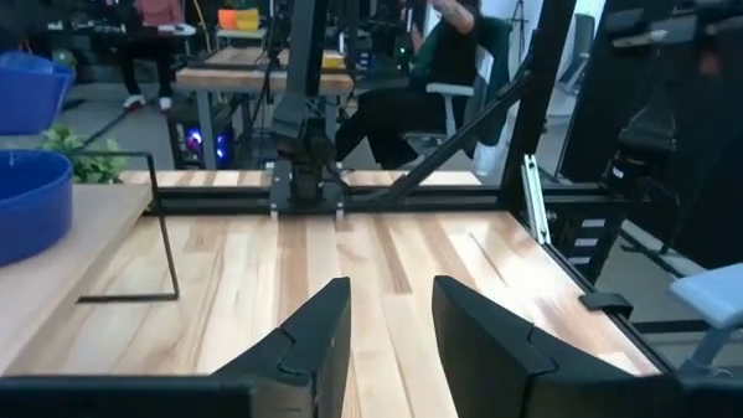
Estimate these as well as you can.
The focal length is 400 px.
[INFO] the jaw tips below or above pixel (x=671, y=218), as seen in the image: below
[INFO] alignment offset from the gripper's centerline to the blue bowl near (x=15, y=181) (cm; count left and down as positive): (29.8, 2.2)
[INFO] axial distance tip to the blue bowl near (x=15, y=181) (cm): 22.7
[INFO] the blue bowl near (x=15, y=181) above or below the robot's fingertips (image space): above
